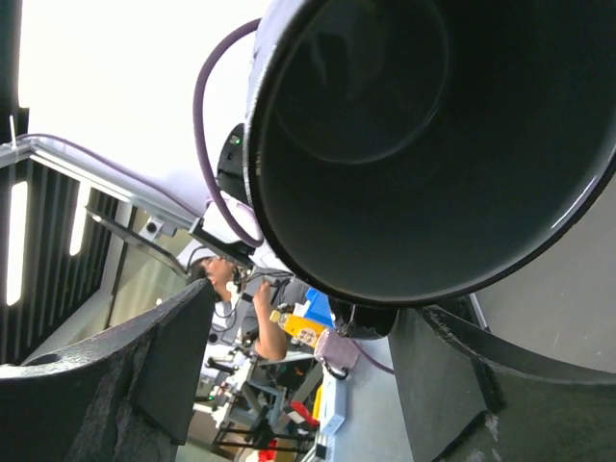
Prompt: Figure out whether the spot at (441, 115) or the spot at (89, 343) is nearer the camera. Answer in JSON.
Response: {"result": "spot at (89, 343)"}

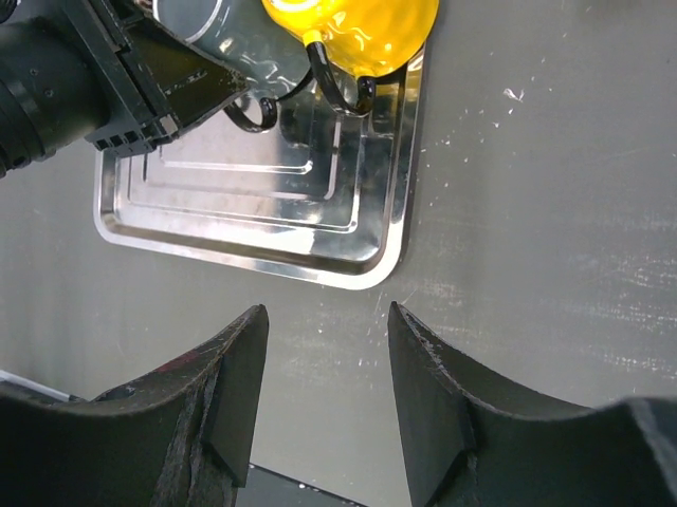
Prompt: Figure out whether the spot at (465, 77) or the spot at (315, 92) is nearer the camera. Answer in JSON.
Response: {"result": "spot at (465, 77)"}

